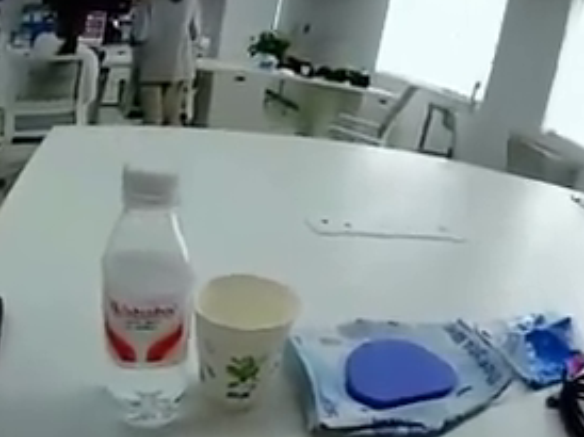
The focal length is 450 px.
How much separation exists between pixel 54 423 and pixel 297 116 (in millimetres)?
4172

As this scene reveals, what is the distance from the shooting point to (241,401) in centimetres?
30.2

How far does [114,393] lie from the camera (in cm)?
26.6

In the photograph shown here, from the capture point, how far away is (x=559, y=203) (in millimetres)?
1291

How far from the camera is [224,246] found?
54.6cm

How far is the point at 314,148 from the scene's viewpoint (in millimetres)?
1104

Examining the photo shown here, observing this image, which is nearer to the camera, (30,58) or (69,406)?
(69,406)

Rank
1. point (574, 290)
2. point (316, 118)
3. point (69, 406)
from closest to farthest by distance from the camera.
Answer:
point (69, 406) < point (574, 290) < point (316, 118)

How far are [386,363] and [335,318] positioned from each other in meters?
0.084

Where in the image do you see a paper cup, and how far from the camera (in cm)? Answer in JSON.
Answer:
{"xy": [241, 337], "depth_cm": 27.2}

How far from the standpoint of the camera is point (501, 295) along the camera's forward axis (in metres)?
0.572

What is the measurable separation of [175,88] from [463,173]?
2.088 meters

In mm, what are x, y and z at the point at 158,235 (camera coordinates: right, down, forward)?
(-70, 8, 230)

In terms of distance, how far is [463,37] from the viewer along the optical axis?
11.724ft

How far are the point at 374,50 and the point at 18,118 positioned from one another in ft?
12.391

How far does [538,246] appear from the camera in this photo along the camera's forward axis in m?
0.817

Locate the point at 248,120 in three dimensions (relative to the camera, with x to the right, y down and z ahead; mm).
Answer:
(-330, -768, 3437)

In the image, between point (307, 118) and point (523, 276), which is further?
point (307, 118)

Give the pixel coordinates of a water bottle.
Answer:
[143,303]
